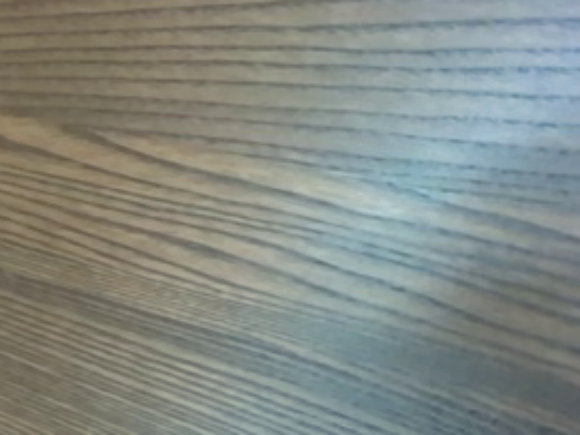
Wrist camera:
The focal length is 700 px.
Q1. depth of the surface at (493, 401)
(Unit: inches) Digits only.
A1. 10.4

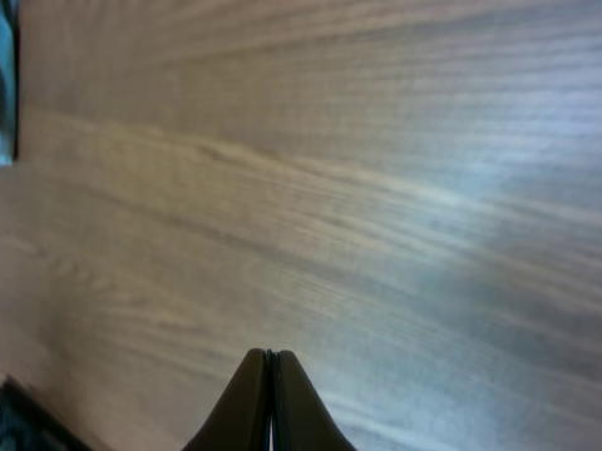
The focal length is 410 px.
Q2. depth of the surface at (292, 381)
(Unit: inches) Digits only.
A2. 3.0

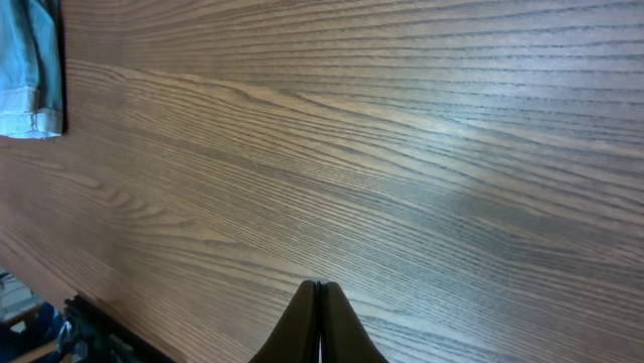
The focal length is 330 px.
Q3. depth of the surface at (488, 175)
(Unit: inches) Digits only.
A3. 9.3

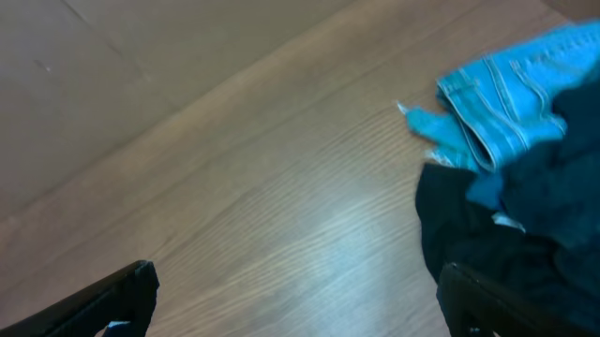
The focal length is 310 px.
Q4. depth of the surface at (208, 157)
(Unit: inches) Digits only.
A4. 23.2

